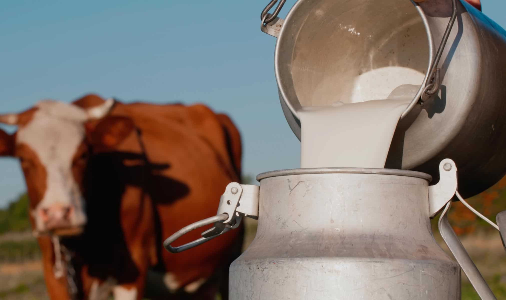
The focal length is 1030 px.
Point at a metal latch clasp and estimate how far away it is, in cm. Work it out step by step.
Location: (224, 216)
Opposite edges: (168, 251), (259, 188)
Apparent size = √((259 - 168)² + (251 - 188)²) = 111 px
True size ≈ 12.0 cm
Depth = focal length · true size / apparent size = 1030 · 12.0 / 111 = 111.4 cm
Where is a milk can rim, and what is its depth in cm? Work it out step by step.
Location: (344, 170)
Opposite edges: (259, 173), (431, 176)
Apparent size = √((431 - 259)² + (176 - 173)²) = 172 px
True size ≈ 17.4 cm
Depth = focal length · true size / apparent size = 1030 · 17.4 / 172 = 104.2 cm
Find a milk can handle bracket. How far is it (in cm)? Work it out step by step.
Location: (447, 231)
Opposite edges: (440, 163), (482, 299)
Apparent size = √((482 - 440)² + (299 - 163)²) = 142 px
True size ≈ 14.6 cm
Depth = focal length · true size / apparent size = 1030 · 14.6 / 142 = 105.9 cm
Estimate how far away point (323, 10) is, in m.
1.24
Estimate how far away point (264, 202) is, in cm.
110.1
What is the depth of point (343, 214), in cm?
103.5
